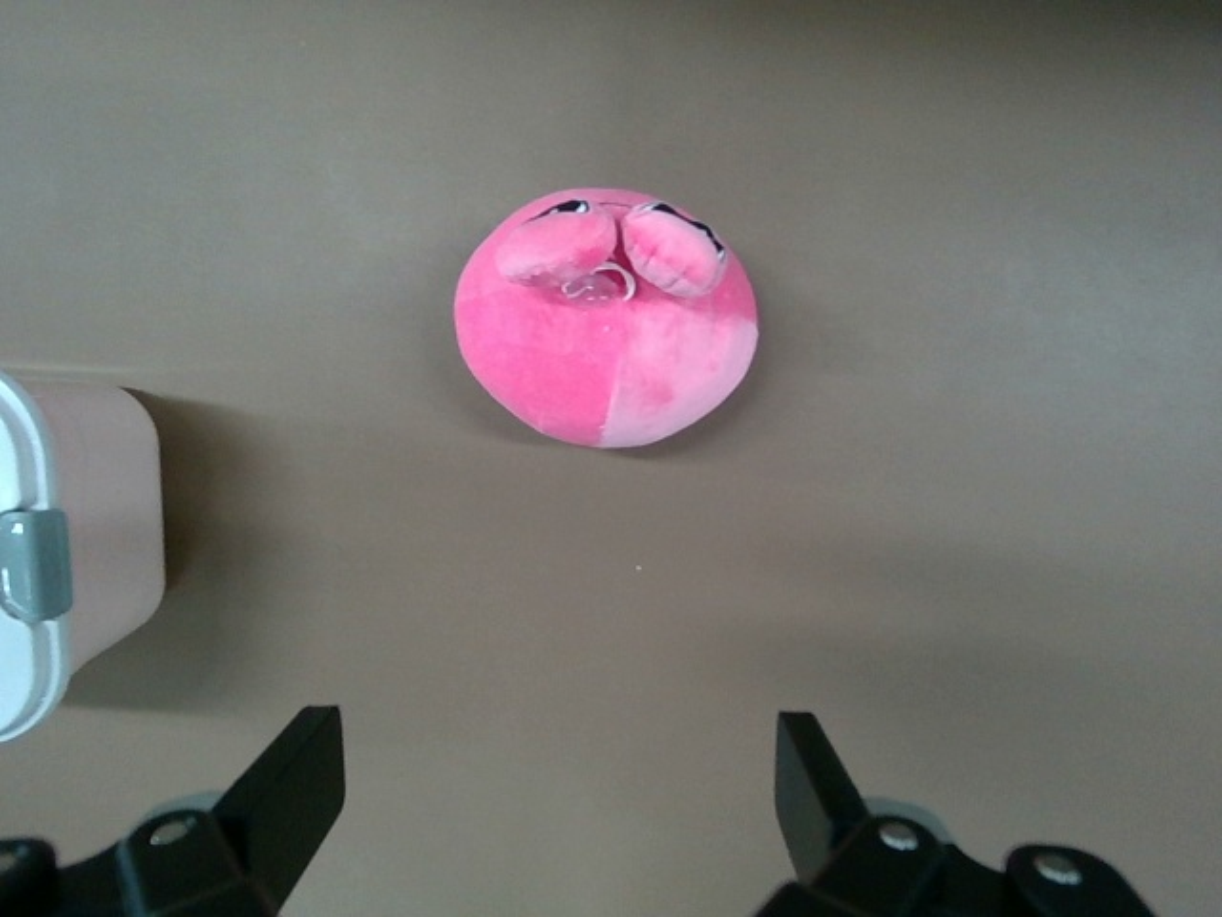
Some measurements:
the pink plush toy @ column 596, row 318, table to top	174 millimeters
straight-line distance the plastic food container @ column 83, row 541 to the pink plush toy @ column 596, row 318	357 millimeters
